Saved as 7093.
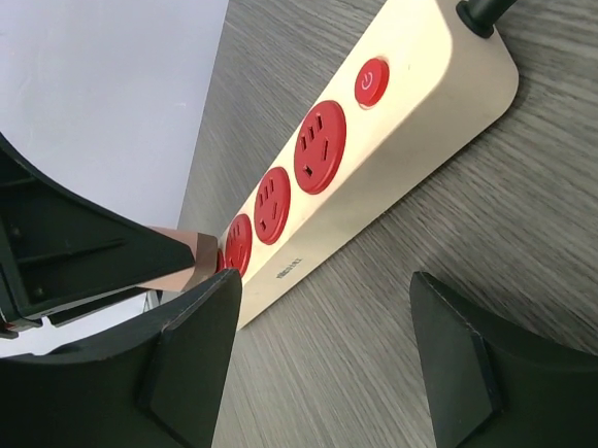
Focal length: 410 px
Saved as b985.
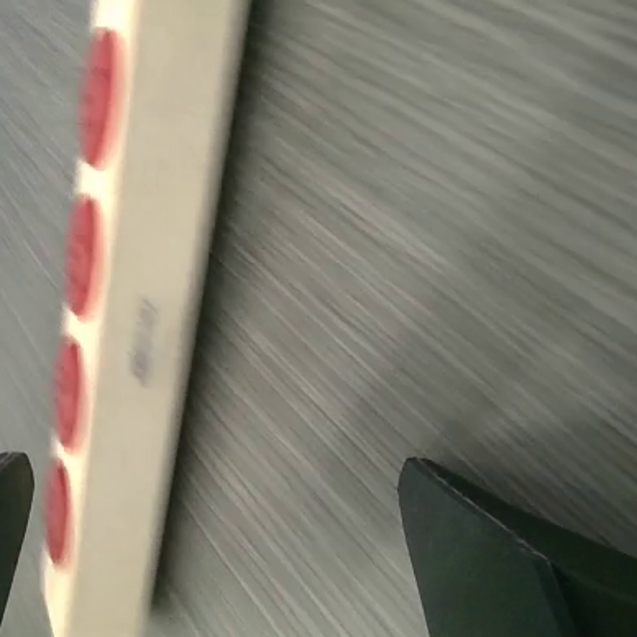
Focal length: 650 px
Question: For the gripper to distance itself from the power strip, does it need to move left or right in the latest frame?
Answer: right

